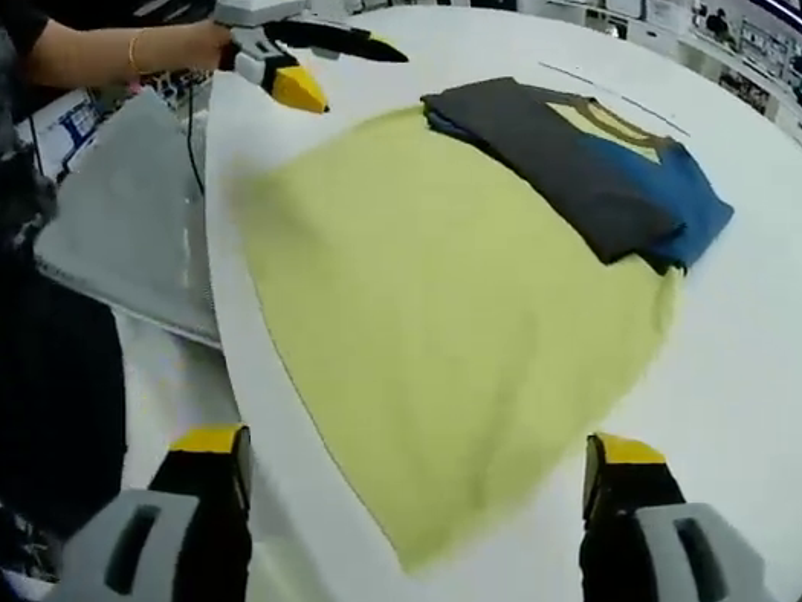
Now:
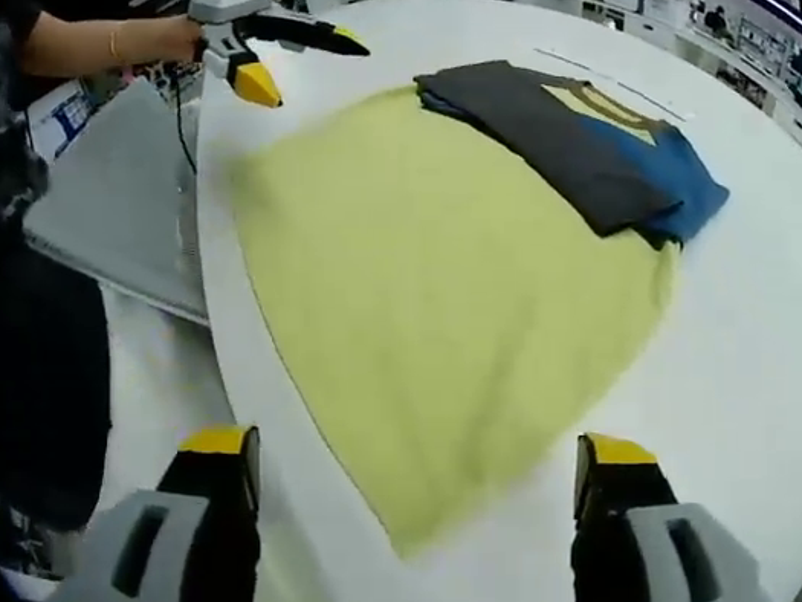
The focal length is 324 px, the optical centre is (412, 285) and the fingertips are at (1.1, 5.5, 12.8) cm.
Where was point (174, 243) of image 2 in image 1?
[181, 255]
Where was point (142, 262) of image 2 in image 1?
[152, 284]
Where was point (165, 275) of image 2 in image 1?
[176, 298]
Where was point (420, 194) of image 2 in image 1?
[427, 220]
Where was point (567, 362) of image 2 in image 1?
[570, 387]
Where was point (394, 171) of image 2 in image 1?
[401, 196]
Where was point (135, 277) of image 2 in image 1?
[146, 301]
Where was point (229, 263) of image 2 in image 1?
[241, 285]
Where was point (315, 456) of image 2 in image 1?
[321, 472]
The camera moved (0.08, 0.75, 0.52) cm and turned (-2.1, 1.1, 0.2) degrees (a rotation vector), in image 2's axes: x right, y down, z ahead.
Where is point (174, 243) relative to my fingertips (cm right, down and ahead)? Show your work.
In image 1: (181, 255)
Lens distortion: too large to triangulate
Depth by eye ~ 23.0 cm
Right of the camera ~ -21.3 cm
Down from the camera ~ -3.7 cm
Offset = (right, down, depth) - fingertips = (-21.3, -3.7, 23.0) - (1.1, 5.5, 12.8) = (-22.4, -9.2, 10.2) cm
Is that point where the fingertips would close? no
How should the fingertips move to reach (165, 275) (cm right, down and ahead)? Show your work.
In image 1: (176, 298)
Lens distortion: large, but it mostly cancels out here
Without the rotation = (176, 298) rotated by (2.1, -1.1, -0.2) degrees = (167, 287)
Parallax in y = 287 - 275 = 12 px
Pixels from centre = 287 - 285 = 2 px
Depth = (focal length * move down - pixels from centre * move ahead) / parallax = (324 * 0.75 - 2 * 0.52) / 12 = (243 - 1.04) / 12 = 241.96 / 12 = 20.2 cm
Right of the camera ~ -19.7 cm
Down from the camera ~ -0.7 cm
Offset = (right, down, depth) - fingertips = (-19.7, -0.7, 20.2) - (1.1, 5.5, 12.8) = (-20.8, -6.2, 7.4) cm
Is that point where the fingertips would close? no
